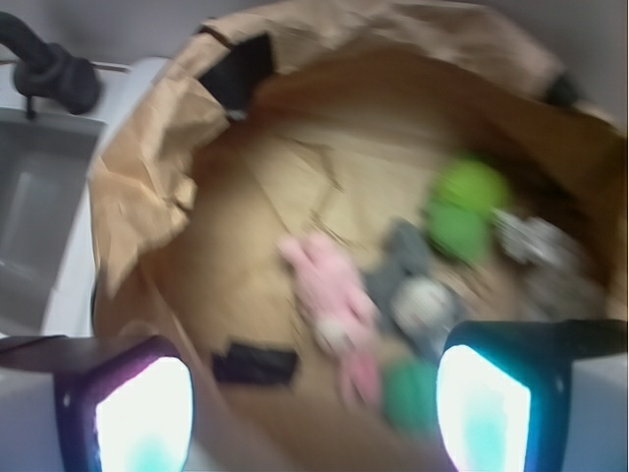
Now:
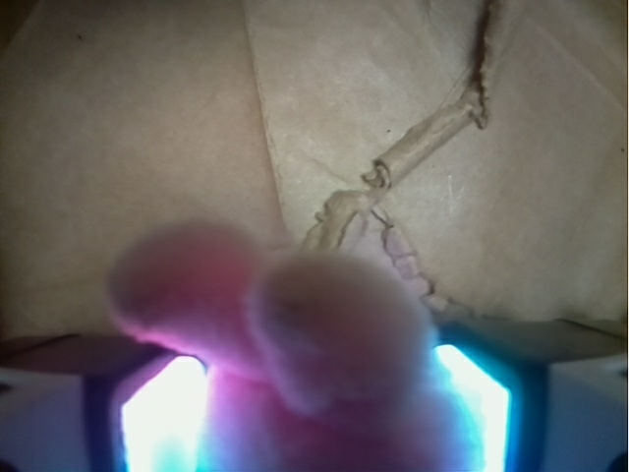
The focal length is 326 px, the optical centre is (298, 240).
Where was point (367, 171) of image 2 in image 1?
[302, 218]
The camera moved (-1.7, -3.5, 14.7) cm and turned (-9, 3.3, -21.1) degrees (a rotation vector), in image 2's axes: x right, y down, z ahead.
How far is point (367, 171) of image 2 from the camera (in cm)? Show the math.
Same point in image 1: (302, 218)
Lens distortion: small
With the camera's turn undone = (302, 218) rotated by (9, -3.3, 21.1) degrees = (301, 166)
Shift in x = 301 - 367 = -66 px
Pixels from centre = 301 - 298 = 3 px
Depth = (focal length * move right - pixels from centre * move ahead) / shift = (326 * (-1.7) - 3 * 14.7) / (-66) = (-554.2 - 44.1) / (-66) = -598.3 / (-66) = 9.1 cm
